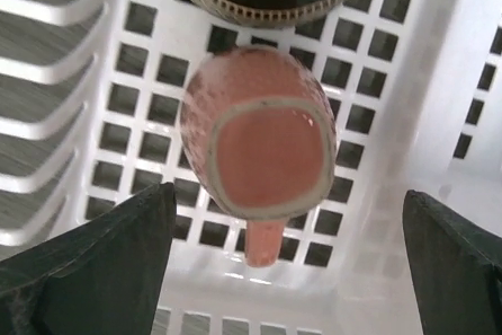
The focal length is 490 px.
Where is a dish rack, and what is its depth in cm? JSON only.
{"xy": [449, 55], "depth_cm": 23.2}
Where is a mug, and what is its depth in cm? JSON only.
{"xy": [258, 123], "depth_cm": 16.4}
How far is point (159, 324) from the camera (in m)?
0.28
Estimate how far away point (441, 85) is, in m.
0.23
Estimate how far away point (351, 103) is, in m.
0.26
